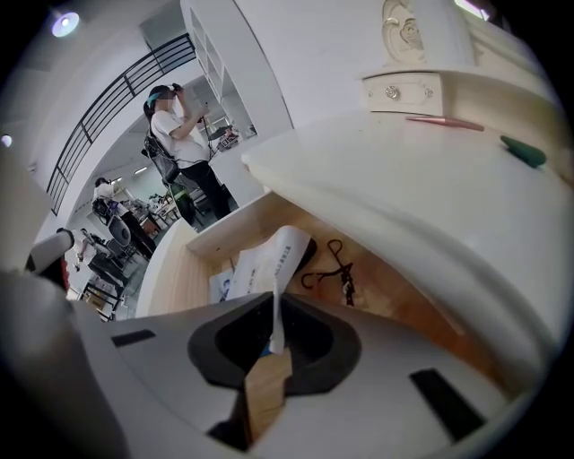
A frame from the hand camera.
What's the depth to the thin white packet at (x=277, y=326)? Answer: 99 mm
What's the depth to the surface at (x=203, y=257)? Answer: 236 mm
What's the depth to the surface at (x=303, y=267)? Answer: 184 mm
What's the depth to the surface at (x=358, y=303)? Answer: 125 mm
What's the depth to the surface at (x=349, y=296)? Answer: 128 mm
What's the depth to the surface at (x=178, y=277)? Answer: 161 mm
